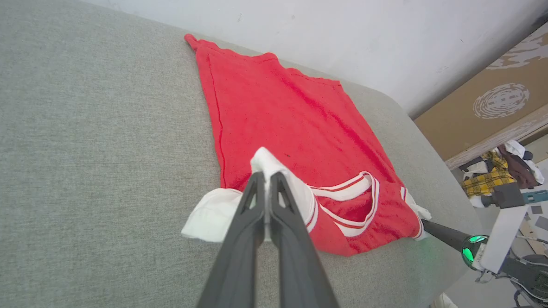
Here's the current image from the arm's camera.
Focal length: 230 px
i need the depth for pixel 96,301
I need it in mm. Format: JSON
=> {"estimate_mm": 144}
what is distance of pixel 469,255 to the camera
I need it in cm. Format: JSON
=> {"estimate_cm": 28.1}
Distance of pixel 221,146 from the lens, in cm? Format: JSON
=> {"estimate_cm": 23.8}
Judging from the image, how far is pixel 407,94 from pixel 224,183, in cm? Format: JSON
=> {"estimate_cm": 105.1}
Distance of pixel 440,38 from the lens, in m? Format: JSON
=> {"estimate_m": 0.748}
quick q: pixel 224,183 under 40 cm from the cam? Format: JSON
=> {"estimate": true}
